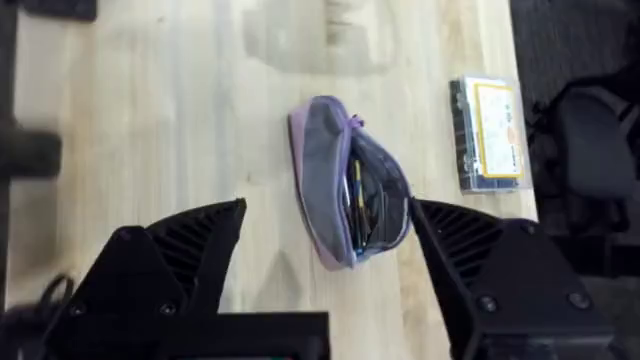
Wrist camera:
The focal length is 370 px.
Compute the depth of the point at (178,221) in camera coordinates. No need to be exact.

~15 cm

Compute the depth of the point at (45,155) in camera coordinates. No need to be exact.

~37 cm

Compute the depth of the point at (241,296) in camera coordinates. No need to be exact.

~44 cm

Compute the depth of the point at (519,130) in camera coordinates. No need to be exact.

~63 cm

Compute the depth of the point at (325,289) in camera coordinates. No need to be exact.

~48 cm

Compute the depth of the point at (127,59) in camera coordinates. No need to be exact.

~42 cm

